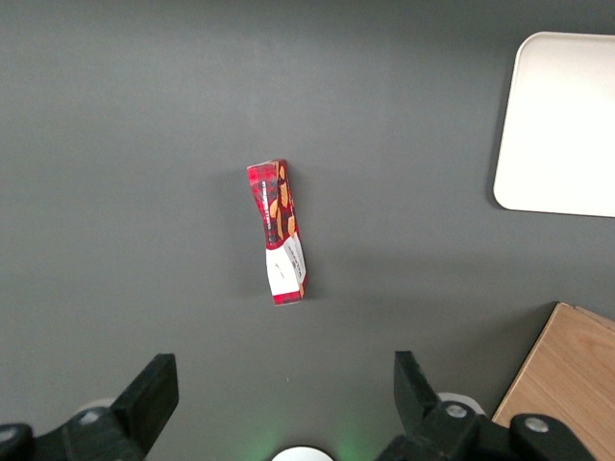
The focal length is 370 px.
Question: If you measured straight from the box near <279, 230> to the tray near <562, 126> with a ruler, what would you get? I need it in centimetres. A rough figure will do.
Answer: Around 47 cm.

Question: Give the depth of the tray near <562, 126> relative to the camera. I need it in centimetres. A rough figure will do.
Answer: Approximately 58 cm.

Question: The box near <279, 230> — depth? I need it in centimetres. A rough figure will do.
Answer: The depth is 55 cm.

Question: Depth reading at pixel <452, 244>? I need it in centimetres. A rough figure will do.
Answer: 63 cm from the camera.

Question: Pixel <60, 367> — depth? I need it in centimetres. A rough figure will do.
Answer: It's about 71 cm away.

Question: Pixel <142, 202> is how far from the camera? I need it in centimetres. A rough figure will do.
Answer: 64 cm or so.

